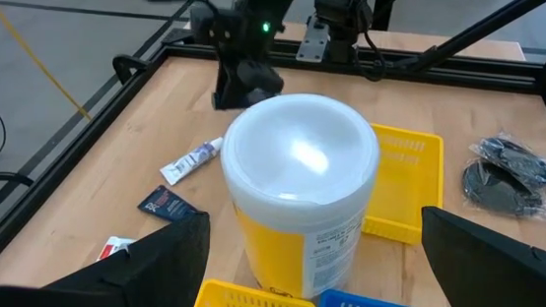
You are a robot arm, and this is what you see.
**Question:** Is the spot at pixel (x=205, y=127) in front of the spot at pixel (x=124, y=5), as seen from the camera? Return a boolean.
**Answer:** true

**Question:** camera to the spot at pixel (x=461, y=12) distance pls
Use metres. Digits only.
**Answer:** 2.27

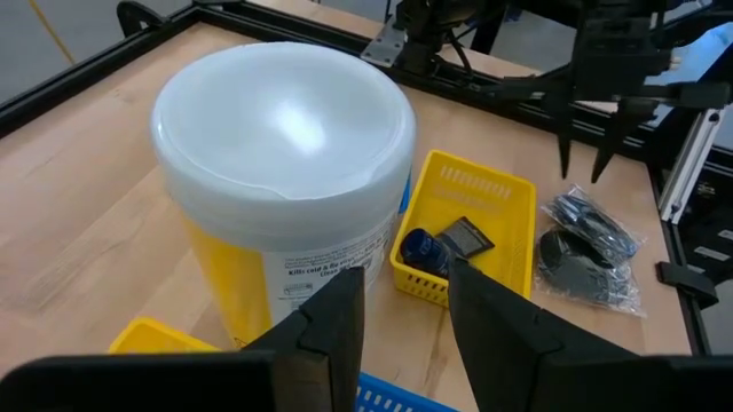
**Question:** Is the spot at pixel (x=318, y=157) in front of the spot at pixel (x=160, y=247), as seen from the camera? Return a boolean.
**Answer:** true

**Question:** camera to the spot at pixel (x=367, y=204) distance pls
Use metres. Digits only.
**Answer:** 0.13

